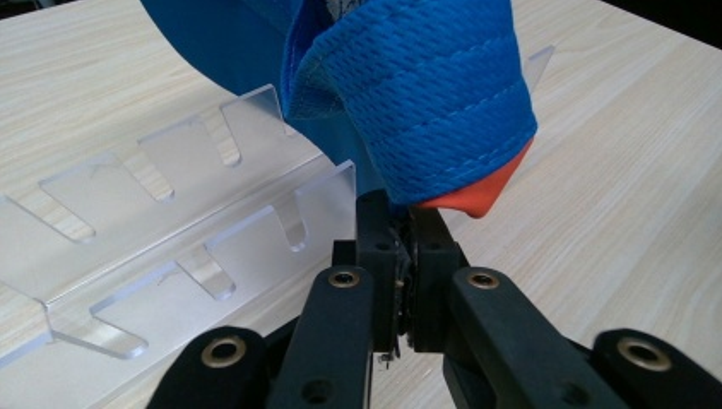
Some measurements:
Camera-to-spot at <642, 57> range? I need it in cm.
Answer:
34 centimetres.
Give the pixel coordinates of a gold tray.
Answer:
Not visible.
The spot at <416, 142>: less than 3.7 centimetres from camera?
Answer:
No.
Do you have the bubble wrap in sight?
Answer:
No.
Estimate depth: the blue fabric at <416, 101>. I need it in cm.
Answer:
7 centimetres.
